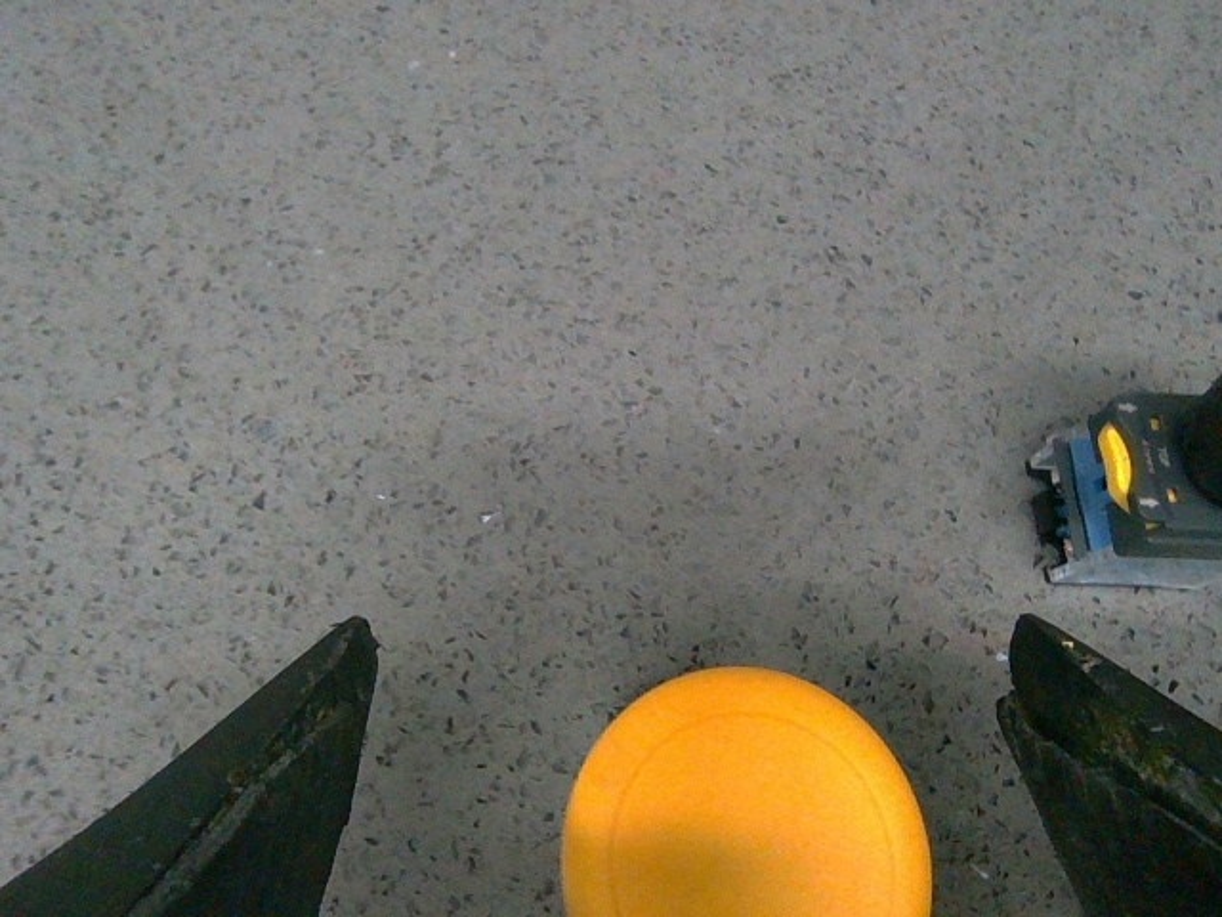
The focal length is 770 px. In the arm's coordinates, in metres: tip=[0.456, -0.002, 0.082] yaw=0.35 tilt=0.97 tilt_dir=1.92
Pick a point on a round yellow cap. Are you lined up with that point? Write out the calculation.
Round yellow cap: at (743, 793)
Where the gripper would land if lowered vertically: (650, 696)
Gap right in the image ≈ 0.005 m
Gap up in the image ≈ -0.021 m
Image right, in the arm's axes = (cos(yaw), sin(yaw)) = (cos(0.35), sin(0.35)) = (0.939, 0.343)
Image up, in the arm's axes = (-sin(yaw), cos(yaw)) = (-0.343, 0.939)
Move = gap right × image right + gap up × image up = 0.005 × (0.939, 0.343) + (-0.021) × (-0.343, 0.939) = (0.012, -0.018) m
Target = tip + move = (0.456, -0.002) + (0.012, -0.018) = (0.468, -0.020) m
Length of the move = √(0.012² + (-0.018)²) = 0.022 m
Lined up (within 0.02 m)? 0.022 ≥ 0.02, so no
